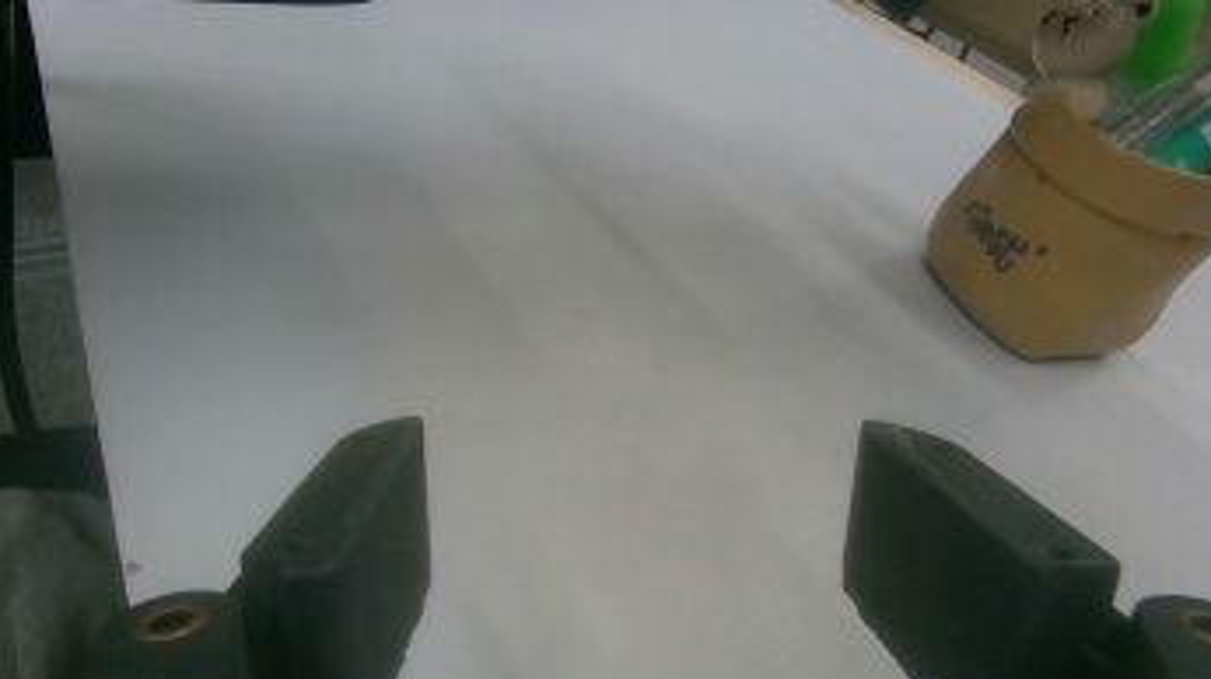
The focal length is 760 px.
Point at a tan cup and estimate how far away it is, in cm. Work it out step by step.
Location: (1079, 229)
Opposite edges: (1007, 134), (1175, 287)
Size in pixels = sqrt((1175 - 1007)^2 + (287 - 134)^2) = 227 px
True size: about 7.5 cm
Distance = focal length * true size / size in pixels = 760 * 7.5 / 227 = 25.1 cm
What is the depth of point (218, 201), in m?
0.263
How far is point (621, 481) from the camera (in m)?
0.206
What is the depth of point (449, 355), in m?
0.229
